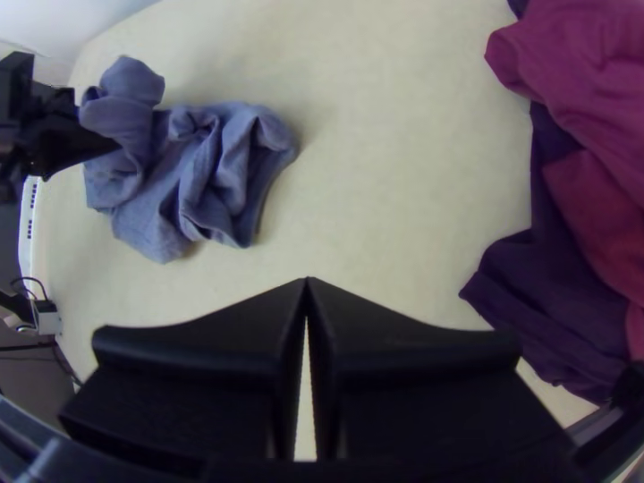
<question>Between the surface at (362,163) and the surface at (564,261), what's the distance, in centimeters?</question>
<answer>The actual distance between the surface at (362,163) and the surface at (564,261) is close to 14.7 cm.</answer>
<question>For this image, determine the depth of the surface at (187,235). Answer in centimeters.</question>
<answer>In this image, the depth of the surface at (187,235) is roughly 26.1 cm.</answer>
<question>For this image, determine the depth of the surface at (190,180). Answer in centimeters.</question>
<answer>The camera sees the surface at (190,180) at a depth of 22.3 cm.</answer>
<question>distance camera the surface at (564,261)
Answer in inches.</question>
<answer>Relative to the camera, the surface at (564,261) sits at a depth of 5.1 in.</answer>
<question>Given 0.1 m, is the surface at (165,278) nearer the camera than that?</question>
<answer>no</answer>
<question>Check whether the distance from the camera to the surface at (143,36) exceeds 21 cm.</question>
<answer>yes</answer>
